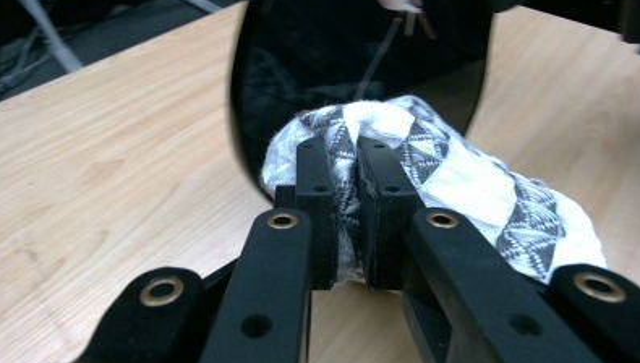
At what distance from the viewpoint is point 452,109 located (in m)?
0.218

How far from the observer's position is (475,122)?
34.5cm

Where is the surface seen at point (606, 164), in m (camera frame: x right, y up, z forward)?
(0.250, 0.015, 0.308)

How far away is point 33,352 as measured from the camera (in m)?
0.213

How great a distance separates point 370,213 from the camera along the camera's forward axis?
0.278ft

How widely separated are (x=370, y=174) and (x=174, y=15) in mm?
2236

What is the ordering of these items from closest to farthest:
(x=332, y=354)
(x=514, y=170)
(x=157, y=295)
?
(x=157, y=295) < (x=332, y=354) < (x=514, y=170)

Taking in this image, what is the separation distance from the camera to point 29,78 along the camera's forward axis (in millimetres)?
1545

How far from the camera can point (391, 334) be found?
219 mm

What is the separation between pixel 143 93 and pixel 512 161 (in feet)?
1.247

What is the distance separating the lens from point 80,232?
267 millimetres

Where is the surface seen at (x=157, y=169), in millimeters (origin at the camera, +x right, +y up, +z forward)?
(-144, 11, 309)

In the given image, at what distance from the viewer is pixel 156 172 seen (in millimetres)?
306

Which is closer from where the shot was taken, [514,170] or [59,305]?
[59,305]

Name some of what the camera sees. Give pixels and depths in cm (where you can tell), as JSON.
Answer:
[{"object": "plate", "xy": [362, 55], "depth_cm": 17.9}, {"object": "cloth", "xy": [473, 183]}]

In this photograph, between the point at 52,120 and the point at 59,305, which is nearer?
the point at 59,305

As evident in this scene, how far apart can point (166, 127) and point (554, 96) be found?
0.403m

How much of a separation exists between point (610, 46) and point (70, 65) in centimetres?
190.3
